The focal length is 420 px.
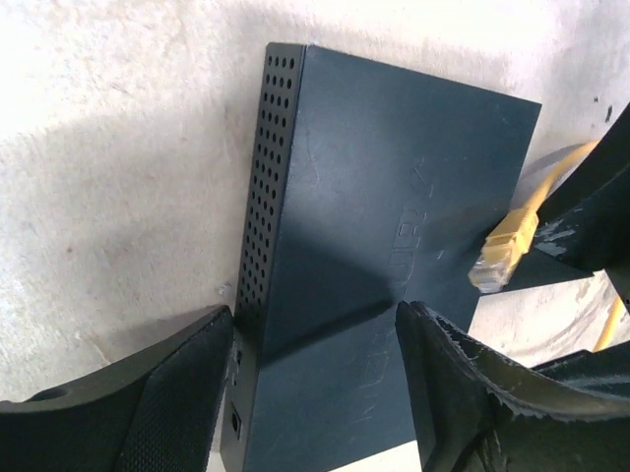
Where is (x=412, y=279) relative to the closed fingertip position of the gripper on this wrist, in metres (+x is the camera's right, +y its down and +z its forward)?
(0.032, -0.010, 0.003)

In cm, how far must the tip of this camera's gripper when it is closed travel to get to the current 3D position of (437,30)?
10.7

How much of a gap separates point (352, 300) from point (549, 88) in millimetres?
138

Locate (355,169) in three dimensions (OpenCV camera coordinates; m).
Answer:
(0.012, -0.019, 0.123)

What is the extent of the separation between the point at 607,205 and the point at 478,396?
0.127 m

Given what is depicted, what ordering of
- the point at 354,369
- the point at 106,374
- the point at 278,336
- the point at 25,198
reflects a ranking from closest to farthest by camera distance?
the point at 106,374 → the point at 25,198 → the point at 278,336 → the point at 354,369

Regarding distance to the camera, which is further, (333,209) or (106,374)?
(333,209)

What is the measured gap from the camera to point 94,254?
125 millimetres

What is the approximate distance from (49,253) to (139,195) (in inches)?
1.09

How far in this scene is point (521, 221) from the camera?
15.4 centimetres

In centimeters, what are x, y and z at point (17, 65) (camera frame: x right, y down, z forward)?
(-6.8, -3.9, 10.2)

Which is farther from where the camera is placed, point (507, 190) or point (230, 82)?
point (507, 190)

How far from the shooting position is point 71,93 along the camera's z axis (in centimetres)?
10.8

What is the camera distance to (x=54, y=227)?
118 mm

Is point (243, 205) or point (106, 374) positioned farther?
point (243, 205)

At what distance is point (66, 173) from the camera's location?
11.4 cm

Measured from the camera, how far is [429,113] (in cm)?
12.7

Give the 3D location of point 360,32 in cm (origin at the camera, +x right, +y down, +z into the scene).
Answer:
(1.5, -6.6, 13.6)

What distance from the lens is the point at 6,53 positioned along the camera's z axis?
0.329ft

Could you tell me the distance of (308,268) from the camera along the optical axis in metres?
0.128

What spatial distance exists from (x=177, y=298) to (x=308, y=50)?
0.088 meters

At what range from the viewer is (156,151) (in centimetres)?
12.2

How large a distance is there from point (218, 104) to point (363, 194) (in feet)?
0.163

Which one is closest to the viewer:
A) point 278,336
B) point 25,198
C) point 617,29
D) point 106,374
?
point 106,374

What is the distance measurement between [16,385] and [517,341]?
0.833ft

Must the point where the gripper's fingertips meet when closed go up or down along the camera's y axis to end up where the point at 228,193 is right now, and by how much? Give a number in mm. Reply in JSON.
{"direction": "up", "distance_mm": 39}

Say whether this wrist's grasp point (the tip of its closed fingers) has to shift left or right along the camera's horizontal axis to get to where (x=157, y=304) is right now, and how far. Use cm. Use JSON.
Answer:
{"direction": "left", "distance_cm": 5.4}
